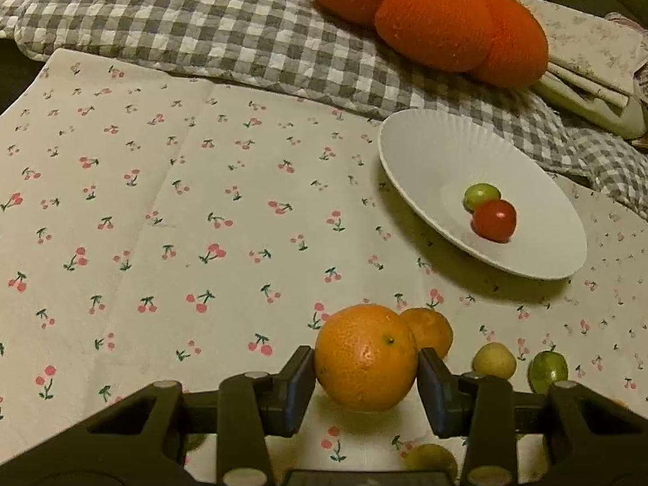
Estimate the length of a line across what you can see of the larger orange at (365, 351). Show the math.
Real span ≈ 3.9 cm
Endpoints: (365, 304), (365, 411)
Span in pixels = 411 - 304 = 107 px
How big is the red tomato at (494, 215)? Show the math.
Real span ≈ 3.5 cm
Endpoints: (489, 239), (499, 199)
Span in pixels = √((499 - 489)² + (239 - 199)²) = 41 px
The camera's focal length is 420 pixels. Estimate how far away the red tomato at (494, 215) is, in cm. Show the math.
Distance from the camera = focal length × real span / span in pixels = 420 × 3.5 / 41 = 35.9 cm
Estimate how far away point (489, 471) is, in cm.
6.3
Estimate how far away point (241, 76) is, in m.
0.36
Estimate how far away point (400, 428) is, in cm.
21.3
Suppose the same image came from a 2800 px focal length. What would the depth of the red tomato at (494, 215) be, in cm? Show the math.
Distance from the camera = focal length × real span / span in pixels = 2800 × 3.5 / 41 = 239.0 cm
